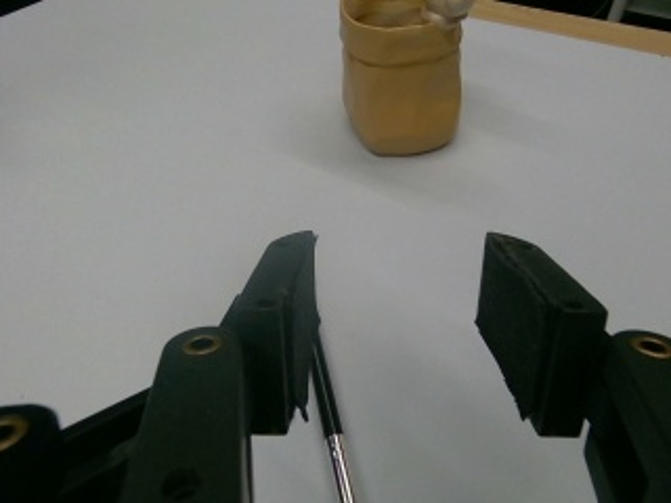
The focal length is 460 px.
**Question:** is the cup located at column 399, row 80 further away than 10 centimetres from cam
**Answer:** Yes

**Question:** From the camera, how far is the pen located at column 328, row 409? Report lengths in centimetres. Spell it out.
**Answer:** Eighteen centimetres

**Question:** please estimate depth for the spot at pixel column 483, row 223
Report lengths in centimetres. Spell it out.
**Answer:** Twenty-four centimetres

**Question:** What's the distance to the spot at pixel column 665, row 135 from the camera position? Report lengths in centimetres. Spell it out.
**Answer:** Twenty-seven centimetres

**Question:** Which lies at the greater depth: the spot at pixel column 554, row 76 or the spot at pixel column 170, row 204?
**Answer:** The spot at pixel column 554, row 76

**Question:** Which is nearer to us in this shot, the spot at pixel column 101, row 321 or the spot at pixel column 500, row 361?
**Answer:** The spot at pixel column 500, row 361

